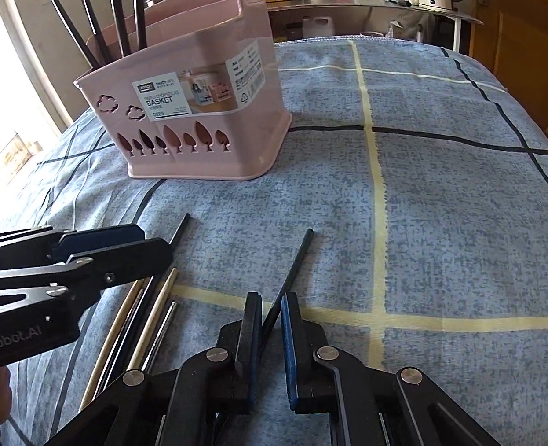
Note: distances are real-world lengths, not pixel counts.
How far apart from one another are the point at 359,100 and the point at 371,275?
18.1cm

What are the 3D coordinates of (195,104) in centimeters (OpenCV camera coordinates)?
(-4.8, -7.4, 15.2)

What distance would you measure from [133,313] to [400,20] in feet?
4.74

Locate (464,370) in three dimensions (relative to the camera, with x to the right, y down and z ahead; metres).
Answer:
(0.086, 0.064, 0.085)

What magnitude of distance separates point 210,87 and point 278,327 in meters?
0.13

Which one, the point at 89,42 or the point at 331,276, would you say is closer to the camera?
the point at 331,276

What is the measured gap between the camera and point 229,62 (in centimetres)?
12.9

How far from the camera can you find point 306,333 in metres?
0.09

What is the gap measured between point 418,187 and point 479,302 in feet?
0.27

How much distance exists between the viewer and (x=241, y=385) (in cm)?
6.7

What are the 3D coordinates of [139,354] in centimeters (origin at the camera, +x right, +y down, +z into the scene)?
(-7.1, 6.9, 11.8)

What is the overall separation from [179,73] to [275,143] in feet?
0.30

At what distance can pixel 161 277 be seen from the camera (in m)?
0.15

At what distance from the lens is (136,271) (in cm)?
11.3

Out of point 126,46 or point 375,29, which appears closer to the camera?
point 126,46

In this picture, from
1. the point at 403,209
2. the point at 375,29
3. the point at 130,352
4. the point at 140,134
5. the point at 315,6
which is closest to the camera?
the point at 130,352

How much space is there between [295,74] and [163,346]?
316mm

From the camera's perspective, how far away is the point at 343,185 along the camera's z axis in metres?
0.17

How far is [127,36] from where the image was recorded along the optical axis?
0.12 meters

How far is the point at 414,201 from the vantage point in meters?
0.15

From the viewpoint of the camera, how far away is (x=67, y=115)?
0.98 metres

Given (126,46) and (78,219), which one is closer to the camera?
(126,46)

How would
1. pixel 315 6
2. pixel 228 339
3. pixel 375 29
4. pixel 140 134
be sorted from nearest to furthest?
pixel 228 339
pixel 140 134
pixel 315 6
pixel 375 29
